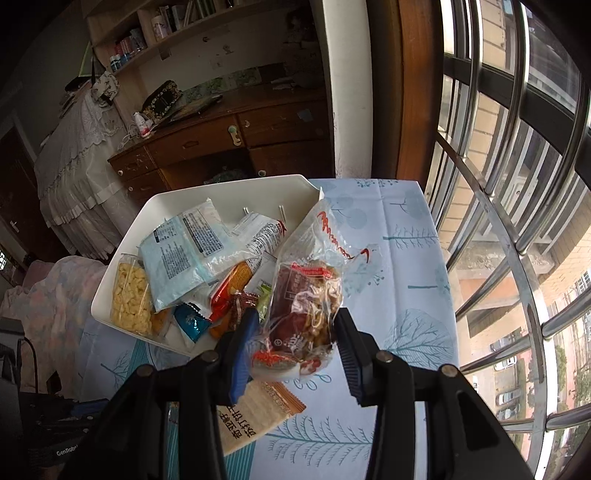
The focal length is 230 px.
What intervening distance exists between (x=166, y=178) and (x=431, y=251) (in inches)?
45.99

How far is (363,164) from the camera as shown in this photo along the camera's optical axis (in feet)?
2.01

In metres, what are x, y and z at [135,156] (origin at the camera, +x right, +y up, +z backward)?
(-0.803, 0.489, -0.837)

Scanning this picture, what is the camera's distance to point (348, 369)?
0.08 meters

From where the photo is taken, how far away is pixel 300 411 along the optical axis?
0.644 feet

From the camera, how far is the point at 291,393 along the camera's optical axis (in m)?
0.21

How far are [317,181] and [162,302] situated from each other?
1.120 ft

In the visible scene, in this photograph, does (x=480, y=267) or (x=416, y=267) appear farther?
(x=480, y=267)

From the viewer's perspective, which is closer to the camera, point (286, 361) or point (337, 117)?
point (286, 361)

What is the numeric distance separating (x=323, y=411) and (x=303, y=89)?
0.93m

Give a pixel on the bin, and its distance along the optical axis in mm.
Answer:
(122, 273), 231 mm

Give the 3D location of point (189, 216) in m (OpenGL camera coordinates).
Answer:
(-0.149, 0.053, -0.289)

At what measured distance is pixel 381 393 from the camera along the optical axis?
6.1 cm

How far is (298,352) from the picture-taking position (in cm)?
10.3

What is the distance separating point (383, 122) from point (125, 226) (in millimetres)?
1483

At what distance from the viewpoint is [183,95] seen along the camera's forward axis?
1.03m

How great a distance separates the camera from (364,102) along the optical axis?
0.45 m

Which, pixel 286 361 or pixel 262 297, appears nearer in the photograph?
pixel 286 361
